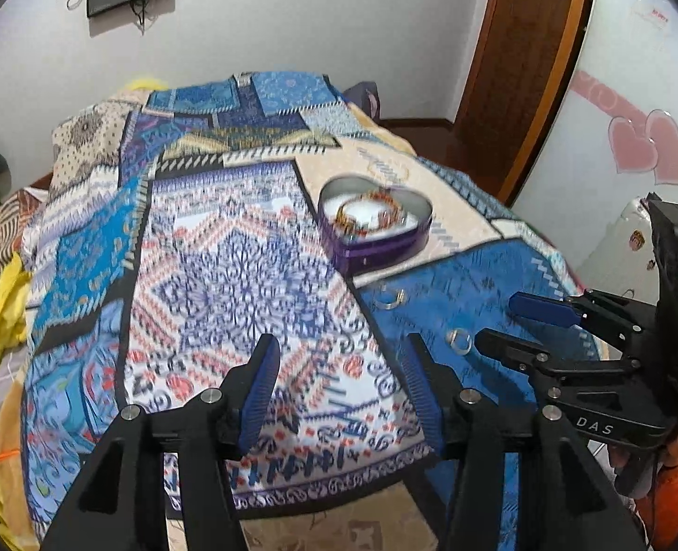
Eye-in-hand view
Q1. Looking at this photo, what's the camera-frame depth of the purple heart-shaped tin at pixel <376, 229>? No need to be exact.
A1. From the lens, the purple heart-shaped tin at pixel <376, 229> is about 228 mm away.

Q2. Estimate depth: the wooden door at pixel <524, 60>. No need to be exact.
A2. The depth of the wooden door at pixel <524, 60> is 1114 mm.

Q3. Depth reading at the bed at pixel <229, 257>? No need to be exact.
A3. The bed at pixel <229, 257> sits 233 mm from the camera.

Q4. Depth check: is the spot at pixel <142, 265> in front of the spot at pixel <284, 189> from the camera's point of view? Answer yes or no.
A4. Yes.

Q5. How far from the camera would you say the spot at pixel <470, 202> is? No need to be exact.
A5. Relative to the camera, the spot at pixel <470, 202> sits at a depth of 302 mm.

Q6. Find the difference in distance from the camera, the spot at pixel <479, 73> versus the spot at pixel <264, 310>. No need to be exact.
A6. The range offset of the spot at pixel <479, 73> beyond the spot at pixel <264, 310> is 1269 mm.

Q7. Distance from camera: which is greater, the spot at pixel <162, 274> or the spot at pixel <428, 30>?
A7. Between the spot at pixel <162, 274> and the spot at pixel <428, 30>, the greater distance from the camera belongs to the spot at pixel <428, 30>.

